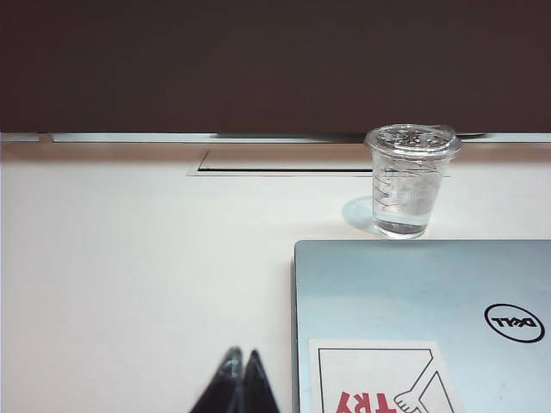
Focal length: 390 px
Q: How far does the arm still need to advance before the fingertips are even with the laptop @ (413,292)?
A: I'd say 18.9 centimeters.
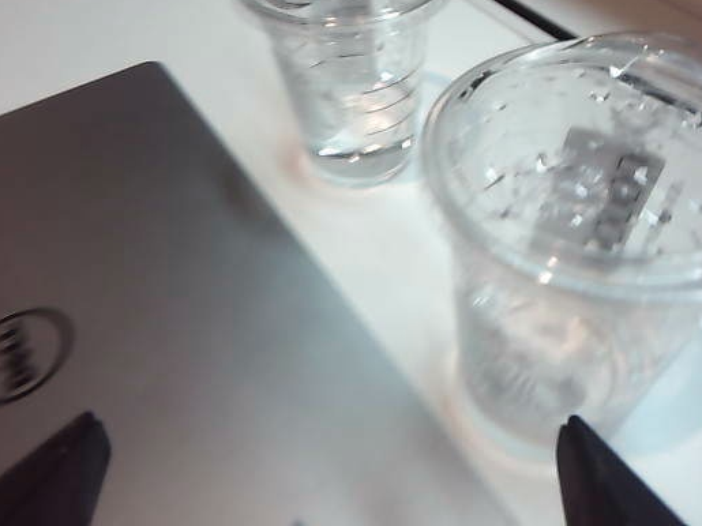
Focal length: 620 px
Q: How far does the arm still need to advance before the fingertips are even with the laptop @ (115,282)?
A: I'd say 14.1 centimeters.
